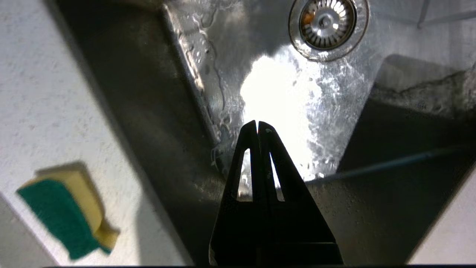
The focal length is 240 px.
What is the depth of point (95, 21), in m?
0.22
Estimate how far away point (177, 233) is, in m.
0.26
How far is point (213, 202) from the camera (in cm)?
37.5
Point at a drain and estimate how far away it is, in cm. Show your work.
Location: (328, 21)
Edge pixels: (289, 30), (364, 30)
Size in pixels = 364 − 289 = 75 px
True size ≈ 11.6 cm
Depth = focal length × true size / size in pixels = 240 × 11.6 / 75 = 37.1 cm
